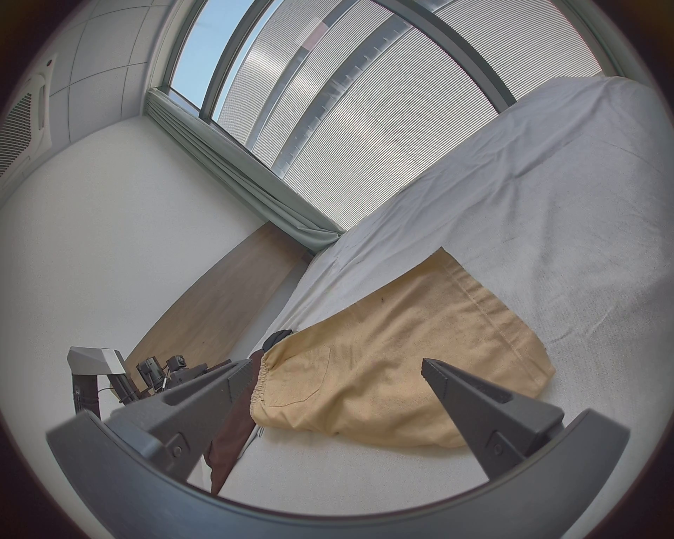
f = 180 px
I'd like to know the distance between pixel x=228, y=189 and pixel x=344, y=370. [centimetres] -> 156.6 centimetres
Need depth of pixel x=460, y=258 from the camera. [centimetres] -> 25.3 centimetres
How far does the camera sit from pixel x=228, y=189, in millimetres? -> 1268 millimetres
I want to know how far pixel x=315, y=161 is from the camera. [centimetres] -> 109.1 centimetres
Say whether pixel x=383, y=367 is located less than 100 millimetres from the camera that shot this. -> No
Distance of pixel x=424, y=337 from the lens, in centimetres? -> 19.6 centimetres
